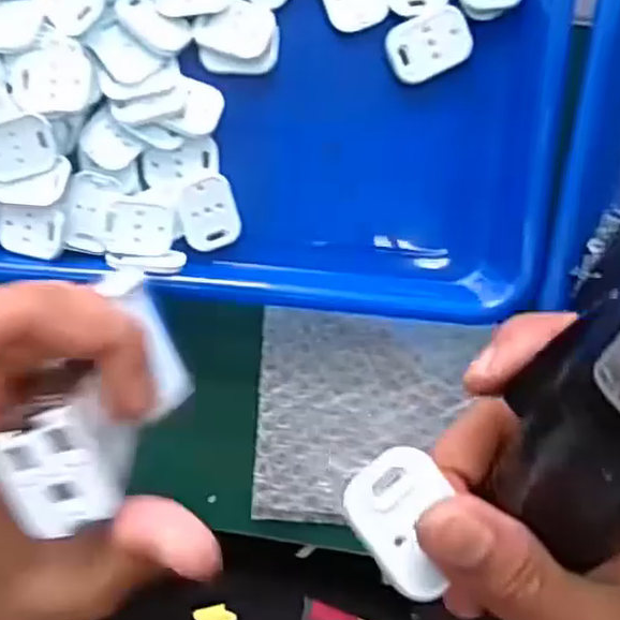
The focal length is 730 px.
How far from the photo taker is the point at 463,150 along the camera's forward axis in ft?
1.30

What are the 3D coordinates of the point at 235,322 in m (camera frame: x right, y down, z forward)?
(-0.044, 0.007, 0.399)

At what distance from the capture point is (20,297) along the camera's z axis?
0.605ft

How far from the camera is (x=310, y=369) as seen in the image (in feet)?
1.34

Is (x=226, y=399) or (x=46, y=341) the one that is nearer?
(x=46, y=341)

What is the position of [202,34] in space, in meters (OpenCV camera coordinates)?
(-0.058, -0.143, 0.376)

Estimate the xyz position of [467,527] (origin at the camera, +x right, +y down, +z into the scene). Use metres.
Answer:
(0.037, 0.055, 0.195)

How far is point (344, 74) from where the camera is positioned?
0.39 metres

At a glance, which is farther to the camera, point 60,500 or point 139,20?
point 139,20

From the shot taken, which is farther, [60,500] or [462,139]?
[462,139]

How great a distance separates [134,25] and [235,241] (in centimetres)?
12.4

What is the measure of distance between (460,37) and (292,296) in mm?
156

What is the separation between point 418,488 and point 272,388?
7.85 inches

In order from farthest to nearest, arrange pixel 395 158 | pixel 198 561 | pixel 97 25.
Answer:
pixel 395 158 → pixel 97 25 → pixel 198 561

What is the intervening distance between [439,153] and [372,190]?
0.04 metres

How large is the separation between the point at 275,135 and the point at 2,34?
5.99 inches

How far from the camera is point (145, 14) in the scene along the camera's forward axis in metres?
0.37

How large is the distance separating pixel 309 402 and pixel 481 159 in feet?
0.51

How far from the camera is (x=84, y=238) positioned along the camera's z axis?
36.8 centimetres

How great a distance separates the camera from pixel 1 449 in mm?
181

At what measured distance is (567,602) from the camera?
0.675 ft

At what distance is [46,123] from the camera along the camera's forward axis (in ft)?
1.15

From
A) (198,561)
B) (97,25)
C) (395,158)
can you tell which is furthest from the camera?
(395,158)
